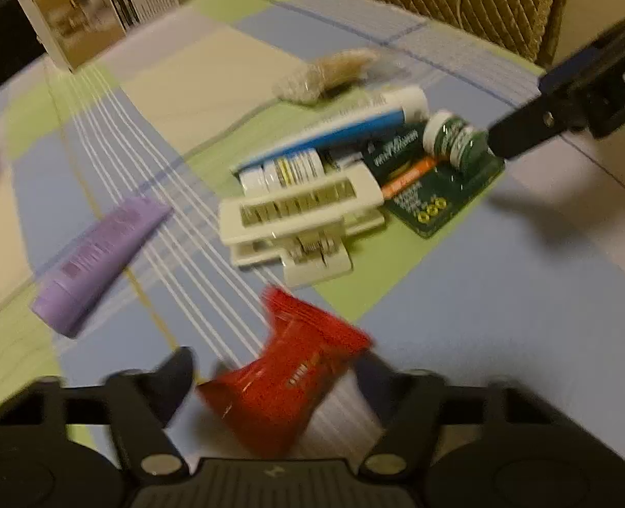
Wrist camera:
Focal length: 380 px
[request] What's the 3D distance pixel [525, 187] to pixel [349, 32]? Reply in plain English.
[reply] The estimated distance from pixel [349, 32] to pixel [525, 187] is 0.243 metres.
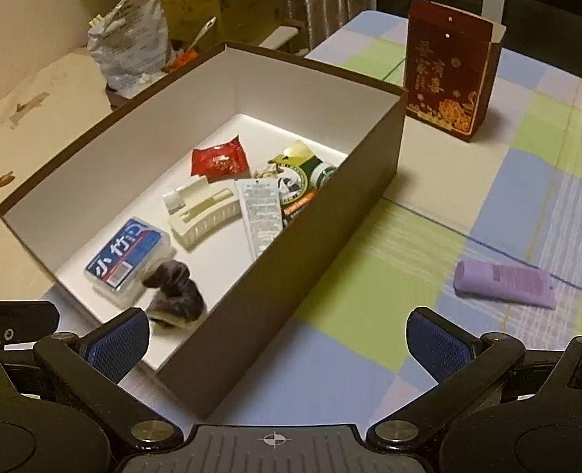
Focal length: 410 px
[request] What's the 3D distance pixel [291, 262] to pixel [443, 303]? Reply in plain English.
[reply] The estimated distance from pixel [443, 303] to pixel [291, 262] is 0.158 metres.
